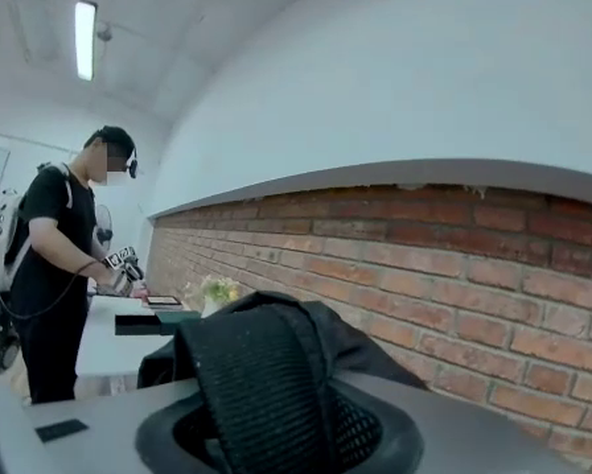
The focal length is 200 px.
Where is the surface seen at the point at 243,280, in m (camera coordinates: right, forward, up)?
(-0.223, 0.819, -0.185)

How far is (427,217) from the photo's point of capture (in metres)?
0.417

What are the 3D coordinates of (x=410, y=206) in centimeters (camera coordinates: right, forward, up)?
(27.4, 45.0, 7.8)

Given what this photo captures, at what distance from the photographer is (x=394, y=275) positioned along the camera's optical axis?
0.437m

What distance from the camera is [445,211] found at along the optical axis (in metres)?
0.392

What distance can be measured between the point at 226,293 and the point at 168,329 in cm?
34.5

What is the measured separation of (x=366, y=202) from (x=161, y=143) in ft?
12.177

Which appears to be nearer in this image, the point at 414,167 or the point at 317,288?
the point at 414,167

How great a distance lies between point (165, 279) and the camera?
173.9cm

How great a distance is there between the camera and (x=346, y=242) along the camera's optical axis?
0.543 metres

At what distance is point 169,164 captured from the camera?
2086 mm

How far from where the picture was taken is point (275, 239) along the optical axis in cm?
73.9

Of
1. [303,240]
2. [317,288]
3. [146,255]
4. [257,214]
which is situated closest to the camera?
[317,288]

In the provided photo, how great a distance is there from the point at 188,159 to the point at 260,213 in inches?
42.45

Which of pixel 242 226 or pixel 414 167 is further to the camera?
pixel 242 226

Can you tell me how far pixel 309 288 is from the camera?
0.586 metres

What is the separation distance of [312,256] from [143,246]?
336.1cm

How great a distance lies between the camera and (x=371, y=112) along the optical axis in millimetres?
429

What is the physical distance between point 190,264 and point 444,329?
1.425 m

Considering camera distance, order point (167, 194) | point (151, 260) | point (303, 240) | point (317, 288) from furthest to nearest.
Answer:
point (151, 260) > point (167, 194) > point (303, 240) > point (317, 288)

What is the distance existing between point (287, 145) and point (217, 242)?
691mm

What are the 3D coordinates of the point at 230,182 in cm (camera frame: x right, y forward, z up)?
(-26.8, 79.9, 22.8)

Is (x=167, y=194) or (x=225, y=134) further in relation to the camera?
(x=167, y=194)
